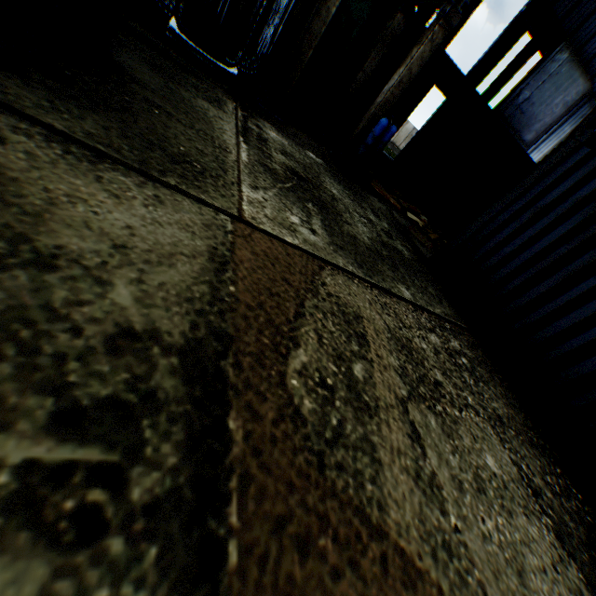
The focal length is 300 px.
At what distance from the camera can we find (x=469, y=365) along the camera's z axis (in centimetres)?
374

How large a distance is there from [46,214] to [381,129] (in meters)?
6.78

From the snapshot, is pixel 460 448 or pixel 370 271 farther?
pixel 370 271

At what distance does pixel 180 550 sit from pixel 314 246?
2771 millimetres

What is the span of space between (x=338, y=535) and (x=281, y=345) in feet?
3.36

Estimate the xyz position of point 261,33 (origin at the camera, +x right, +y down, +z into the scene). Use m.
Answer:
(-0.93, -6.70, 7.56)

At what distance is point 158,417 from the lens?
1241mm

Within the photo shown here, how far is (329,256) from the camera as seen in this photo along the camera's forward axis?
337 cm

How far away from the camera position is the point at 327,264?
328 cm

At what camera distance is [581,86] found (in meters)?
19.4

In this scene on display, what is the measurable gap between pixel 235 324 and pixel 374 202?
6085 mm

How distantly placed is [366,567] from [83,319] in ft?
5.53

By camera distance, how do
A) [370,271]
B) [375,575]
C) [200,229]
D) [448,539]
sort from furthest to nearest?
[370,271], [200,229], [448,539], [375,575]

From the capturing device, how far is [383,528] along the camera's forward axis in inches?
60.0

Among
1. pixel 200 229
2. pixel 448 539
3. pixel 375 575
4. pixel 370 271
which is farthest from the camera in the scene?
pixel 370 271

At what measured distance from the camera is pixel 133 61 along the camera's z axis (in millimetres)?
3723

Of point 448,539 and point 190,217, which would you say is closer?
point 448,539

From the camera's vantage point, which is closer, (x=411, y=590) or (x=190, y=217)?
(x=411, y=590)

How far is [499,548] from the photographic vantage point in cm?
192

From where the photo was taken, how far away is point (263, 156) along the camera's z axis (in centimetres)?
430

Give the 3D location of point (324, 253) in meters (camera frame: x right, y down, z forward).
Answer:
(0.30, -0.50, 3.34)

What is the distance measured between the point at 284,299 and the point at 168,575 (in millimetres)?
1652

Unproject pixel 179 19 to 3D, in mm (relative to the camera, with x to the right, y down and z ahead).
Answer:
(-2064, -4848, 5180)
